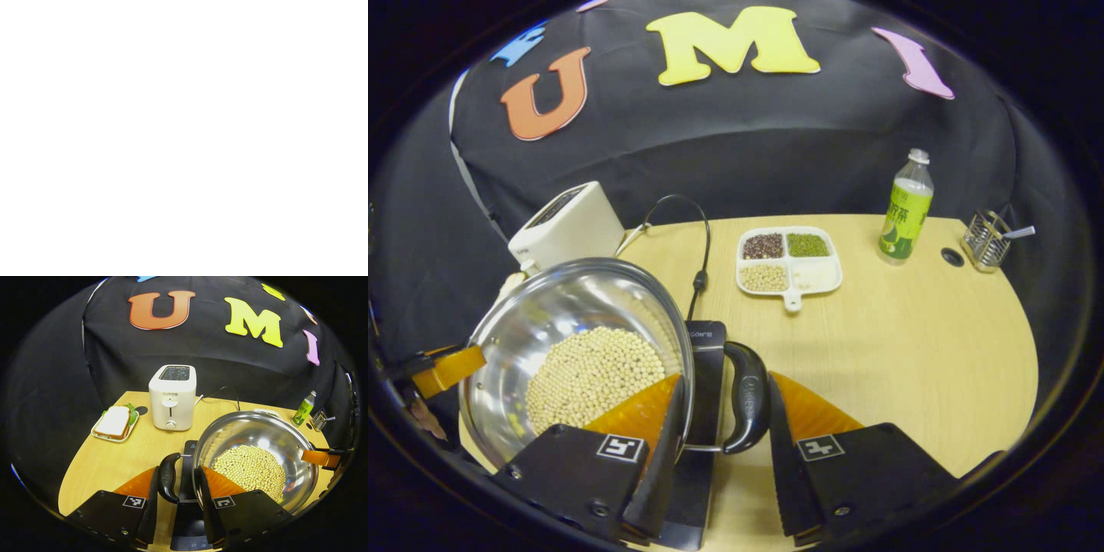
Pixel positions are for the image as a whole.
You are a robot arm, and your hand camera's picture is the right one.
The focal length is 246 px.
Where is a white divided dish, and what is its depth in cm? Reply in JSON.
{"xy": [790, 264], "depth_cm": 36.1}
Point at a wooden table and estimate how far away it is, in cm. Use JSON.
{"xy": [917, 345], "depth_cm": 23.6}
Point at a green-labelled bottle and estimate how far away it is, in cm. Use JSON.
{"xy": [906, 207], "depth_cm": 26.1}
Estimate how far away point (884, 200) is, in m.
0.511
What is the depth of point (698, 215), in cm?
61.0
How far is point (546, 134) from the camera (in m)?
0.387
